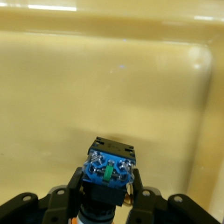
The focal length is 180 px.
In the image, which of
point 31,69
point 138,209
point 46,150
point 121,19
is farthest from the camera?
point 46,150

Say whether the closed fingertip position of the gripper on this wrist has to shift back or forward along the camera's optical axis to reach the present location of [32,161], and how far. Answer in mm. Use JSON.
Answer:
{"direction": "forward", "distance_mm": 22}

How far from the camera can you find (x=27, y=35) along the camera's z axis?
0.148m

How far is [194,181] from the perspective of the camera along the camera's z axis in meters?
0.174

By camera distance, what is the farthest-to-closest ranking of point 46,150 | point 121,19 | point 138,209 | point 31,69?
point 46,150 > point 31,69 > point 121,19 > point 138,209

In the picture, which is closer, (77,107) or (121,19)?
(121,19)

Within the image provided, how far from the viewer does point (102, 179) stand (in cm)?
13.4

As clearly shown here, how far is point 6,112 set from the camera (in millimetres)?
171

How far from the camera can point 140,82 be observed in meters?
0.152

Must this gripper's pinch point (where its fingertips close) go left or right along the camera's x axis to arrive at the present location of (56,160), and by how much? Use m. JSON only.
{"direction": "left", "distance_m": 0.053}

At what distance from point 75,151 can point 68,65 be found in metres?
0.082

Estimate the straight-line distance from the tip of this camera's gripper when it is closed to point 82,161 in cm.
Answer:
3.3

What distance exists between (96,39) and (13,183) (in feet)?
0.562

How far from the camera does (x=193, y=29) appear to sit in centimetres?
12.9

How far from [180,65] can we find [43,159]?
0.515 feet

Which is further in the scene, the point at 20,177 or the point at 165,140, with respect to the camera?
the point at 20,177

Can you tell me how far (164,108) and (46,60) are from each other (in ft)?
0.357

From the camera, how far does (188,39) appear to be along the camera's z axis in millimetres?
136

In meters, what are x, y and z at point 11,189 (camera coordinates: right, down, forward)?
(-0.109, 0.084, 0.199)

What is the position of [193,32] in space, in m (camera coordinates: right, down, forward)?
(0.060, -0.059, 0.131)

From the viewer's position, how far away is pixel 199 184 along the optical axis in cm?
17.1

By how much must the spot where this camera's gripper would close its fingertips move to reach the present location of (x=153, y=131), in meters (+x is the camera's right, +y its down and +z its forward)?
(0.041, -0.043, 0.001)

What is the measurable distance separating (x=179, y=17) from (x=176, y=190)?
0.160 m

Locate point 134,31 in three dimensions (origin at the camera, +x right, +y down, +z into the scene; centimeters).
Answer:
(1.7, -6.0, 13.3)

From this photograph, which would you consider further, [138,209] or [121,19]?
[121,19]

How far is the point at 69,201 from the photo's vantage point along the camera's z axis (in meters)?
0.114
